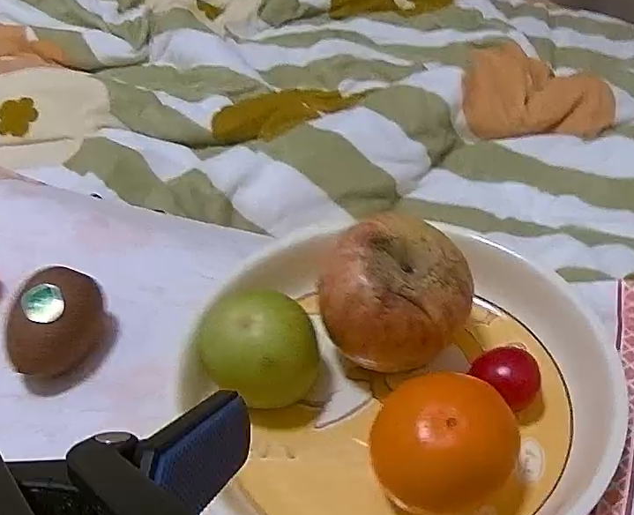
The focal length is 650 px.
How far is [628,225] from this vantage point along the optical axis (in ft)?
2.162

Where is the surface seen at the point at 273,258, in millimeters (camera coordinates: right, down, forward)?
(-22, 1, 335)

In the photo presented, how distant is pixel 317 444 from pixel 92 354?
0.132 meters

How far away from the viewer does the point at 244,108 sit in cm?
83.3

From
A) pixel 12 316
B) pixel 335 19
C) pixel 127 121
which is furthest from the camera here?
pixel 335 19

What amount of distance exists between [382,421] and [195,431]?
0.486 ft

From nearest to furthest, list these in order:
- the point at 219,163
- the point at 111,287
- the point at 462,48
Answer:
the point at 111,287
the point at 219,163
the point at 462,48

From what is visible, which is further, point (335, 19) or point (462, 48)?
point (335, 19)

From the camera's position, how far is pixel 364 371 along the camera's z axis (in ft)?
1.021

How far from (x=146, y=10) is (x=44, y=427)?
893 millimetres

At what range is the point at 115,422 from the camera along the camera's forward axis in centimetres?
30.2

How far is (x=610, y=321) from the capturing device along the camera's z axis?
0.337 metres

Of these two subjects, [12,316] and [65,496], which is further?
[12,316]

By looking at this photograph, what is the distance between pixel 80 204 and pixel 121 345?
14.4 cm

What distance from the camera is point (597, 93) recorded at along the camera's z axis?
821mm

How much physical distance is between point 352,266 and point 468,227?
42.4 centimetres

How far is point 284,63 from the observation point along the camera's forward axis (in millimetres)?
956

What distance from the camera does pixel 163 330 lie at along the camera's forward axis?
0.344 metres

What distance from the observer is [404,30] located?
104.1 centimetres

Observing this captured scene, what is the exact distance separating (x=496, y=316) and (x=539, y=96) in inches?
23.23

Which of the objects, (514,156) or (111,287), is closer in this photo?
(111,287)

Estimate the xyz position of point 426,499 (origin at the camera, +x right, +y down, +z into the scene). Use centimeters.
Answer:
(3.8, 9.0, 23.0)

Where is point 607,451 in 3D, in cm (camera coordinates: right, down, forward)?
(11.4, 7.9, 23.7)
